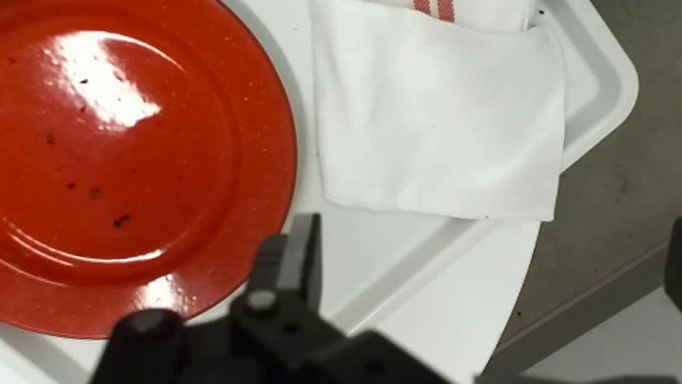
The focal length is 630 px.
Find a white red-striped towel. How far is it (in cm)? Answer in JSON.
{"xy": [439, 61], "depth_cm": 40.9}
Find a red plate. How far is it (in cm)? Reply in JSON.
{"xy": [79, 130], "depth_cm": 40.6}
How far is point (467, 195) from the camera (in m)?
0.443
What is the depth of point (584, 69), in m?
0.442
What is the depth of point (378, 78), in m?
0.413
